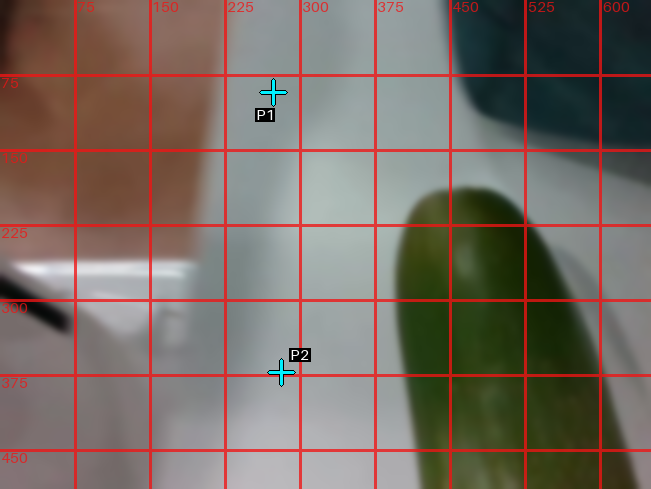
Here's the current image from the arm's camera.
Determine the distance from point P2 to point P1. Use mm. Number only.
99

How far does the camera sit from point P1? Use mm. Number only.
294

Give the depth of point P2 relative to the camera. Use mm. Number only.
257

